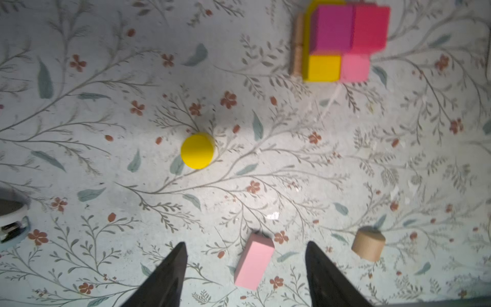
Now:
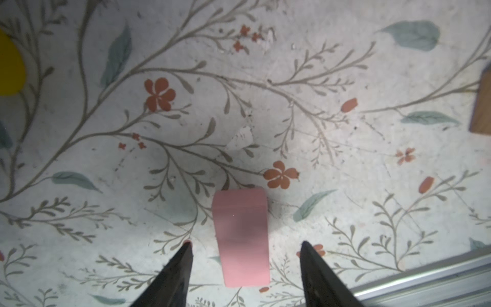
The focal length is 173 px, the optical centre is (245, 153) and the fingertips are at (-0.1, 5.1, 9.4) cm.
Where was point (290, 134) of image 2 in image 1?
[292, 222]
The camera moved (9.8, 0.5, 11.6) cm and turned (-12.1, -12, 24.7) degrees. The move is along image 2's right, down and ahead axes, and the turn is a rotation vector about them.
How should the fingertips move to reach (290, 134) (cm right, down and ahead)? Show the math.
Same point in image 1: (292, 222)
Lens distortion: small
Corrected for the turn = (292, 222) rotated by (12.1, 12, -24.7) degrees = (348, 153)
Parallax in x = 348 − 290 = 58 px
Pixels from centre = 348 − 245 = 103 px
Depth = (focal length × move right − pixels from centre × move ahead) / parallax = (173 × 9.8 − 103 × 11.6) / 58 = (1695.4 − 1194.8) / 58 = 500.6 / 58 = 8.6 cm
Right of the camera = (x − centre x) × depth / focal length = (290 − 245) × 8.6 / 173 = 2.2 cm
Down from the camera = (y − centre y) × depth / focal length = (134 − 153) × 8.6 / 173 = -0.9 cm
Offset = (right, down, depth) − fingertips = (2.2, -0.9, 8.6) − (-0.1, 5.1, 9.4) = (2.3, -6.0, -0.8) cm
Between the fingers? no
